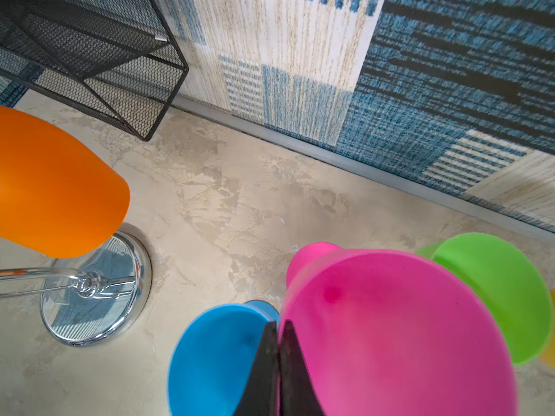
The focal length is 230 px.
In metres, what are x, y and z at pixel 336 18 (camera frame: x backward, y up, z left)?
(-0.232, 0.177, -0.059)

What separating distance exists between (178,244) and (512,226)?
50.3 cm

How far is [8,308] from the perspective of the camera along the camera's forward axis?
336 millimetres

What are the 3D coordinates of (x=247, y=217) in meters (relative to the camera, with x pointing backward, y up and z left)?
(-0.360, -0.013, 0.045)

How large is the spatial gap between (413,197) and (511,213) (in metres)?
0.15

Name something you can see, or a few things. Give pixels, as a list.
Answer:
- pink glass [398,342]

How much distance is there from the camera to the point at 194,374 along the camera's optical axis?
18.0 centimetres

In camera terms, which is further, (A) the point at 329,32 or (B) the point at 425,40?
(A) the point at 329,32

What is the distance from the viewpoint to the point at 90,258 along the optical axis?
0.33m

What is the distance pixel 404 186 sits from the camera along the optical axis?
1.236 feet

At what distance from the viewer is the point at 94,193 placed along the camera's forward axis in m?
0.17

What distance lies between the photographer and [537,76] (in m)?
0.20

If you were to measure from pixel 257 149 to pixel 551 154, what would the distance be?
367 mm

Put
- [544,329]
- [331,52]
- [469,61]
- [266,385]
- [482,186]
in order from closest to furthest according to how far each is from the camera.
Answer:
[266,385] → [544,329] → [469,61] → [331,52] → [482,186]

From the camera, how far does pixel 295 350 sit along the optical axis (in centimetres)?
7.7

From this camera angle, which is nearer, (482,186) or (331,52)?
(331,52)

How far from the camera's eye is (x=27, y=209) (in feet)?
0.48

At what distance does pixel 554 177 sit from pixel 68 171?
0.49m
